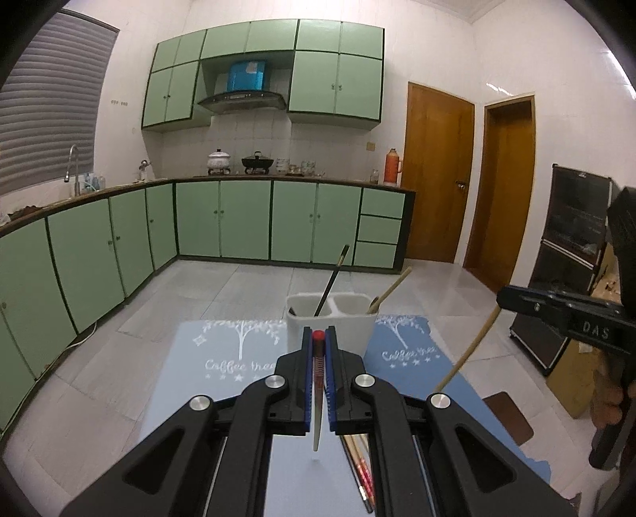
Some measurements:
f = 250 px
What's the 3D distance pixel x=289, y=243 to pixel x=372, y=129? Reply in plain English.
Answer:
The 3D distance between pixel x=289, y=243 and pixel x=372, y=129 comes to 1.44 metres.
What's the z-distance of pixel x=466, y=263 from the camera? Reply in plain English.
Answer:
The estimated depth of pixel x=466, y=263 from the camera is 2.54 metres.
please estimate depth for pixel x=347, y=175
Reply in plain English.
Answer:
The scene depth at pixel x=347, y=175 is 2.33 metres.
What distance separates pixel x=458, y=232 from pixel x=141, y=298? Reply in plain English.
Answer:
As the crow flies, pixel x=458, y=232 to pixel x=141, y=298 is 3.25 metres.
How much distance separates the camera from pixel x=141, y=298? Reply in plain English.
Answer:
Along the camera's viewing axis, pixel x=141, y=298 is 1.40 metres out.
